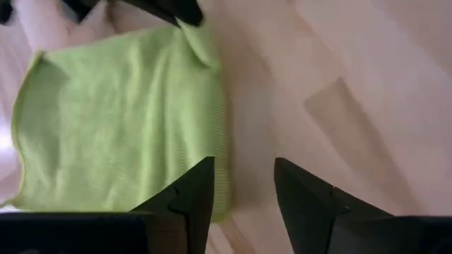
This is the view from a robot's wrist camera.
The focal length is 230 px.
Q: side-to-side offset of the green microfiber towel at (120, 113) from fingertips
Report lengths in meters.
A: Left by 0.101 m
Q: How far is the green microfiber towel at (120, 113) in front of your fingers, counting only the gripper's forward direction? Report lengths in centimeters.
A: 8.8 cm
